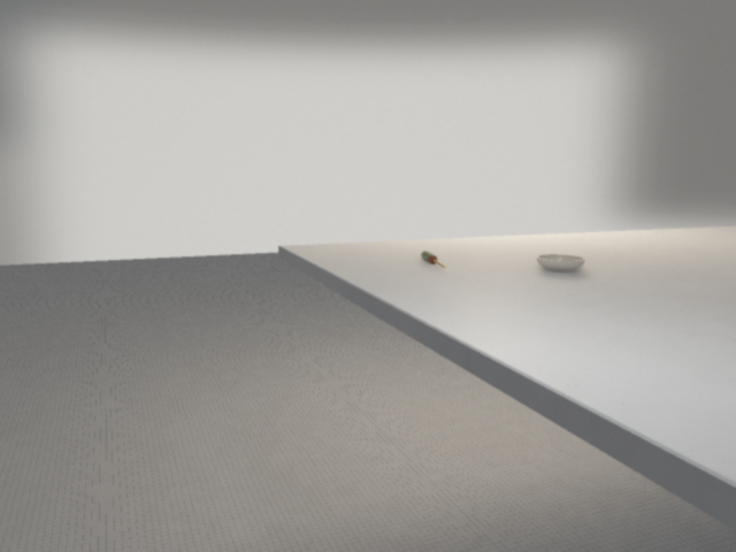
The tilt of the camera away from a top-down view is 80 degrees.
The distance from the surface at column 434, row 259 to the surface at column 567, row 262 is 23.1cm.
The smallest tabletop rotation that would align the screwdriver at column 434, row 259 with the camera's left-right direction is 81 degrees.
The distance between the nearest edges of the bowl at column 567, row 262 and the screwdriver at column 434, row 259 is 16.2cm.
